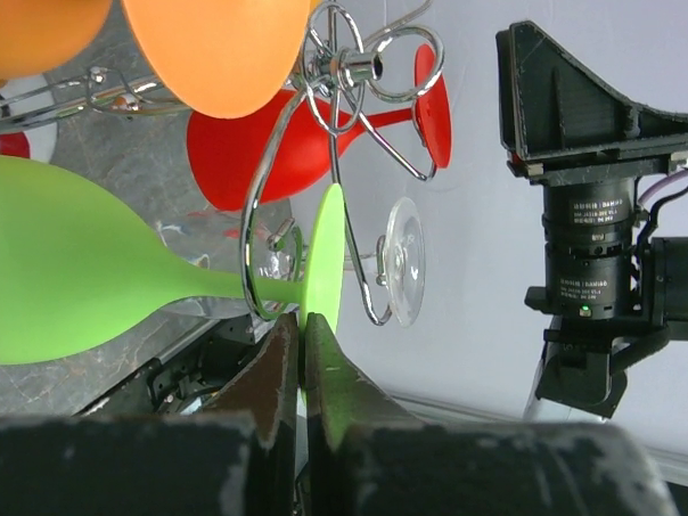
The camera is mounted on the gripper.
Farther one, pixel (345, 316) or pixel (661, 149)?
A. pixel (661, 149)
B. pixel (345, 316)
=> B. pixel (345, 316)
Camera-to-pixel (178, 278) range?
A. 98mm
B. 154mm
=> B. 154mm
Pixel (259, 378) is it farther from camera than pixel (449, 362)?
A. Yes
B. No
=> B. No
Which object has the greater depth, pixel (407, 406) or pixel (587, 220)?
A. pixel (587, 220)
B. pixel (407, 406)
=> B. pixel (407, 406)
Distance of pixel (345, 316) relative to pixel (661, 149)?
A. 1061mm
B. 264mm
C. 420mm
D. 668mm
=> D. 668mm
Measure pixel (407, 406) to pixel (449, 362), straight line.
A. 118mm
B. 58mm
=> A. 118mm
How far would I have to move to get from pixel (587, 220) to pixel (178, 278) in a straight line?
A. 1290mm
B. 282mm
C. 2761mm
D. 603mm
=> B. 282mm
